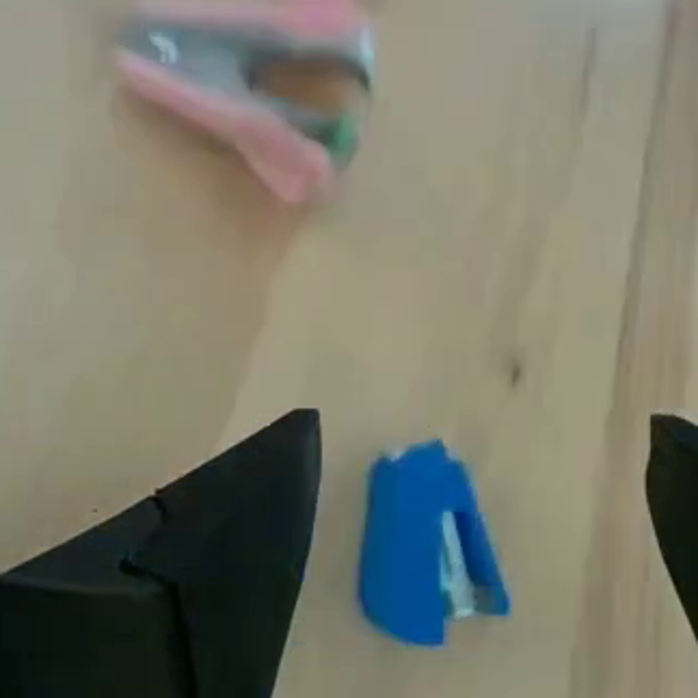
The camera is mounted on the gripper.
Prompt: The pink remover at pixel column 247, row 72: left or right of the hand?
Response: Should be left.

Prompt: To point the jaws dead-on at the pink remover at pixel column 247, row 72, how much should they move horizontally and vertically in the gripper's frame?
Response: It's 5.0 centimetres left and 5.4 centimetres up in the gripper's frame.

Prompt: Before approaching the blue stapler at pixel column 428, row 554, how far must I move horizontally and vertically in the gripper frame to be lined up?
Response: To center the blue stapler at pixel column 428, row 554 on the tool axis, the gripper moves 0.7 centimetres left and 4.1 centimetres down.

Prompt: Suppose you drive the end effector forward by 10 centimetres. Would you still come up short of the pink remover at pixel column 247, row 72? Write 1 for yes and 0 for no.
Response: 0

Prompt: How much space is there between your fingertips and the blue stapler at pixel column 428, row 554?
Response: 4.9 centimetres from the fingertips.

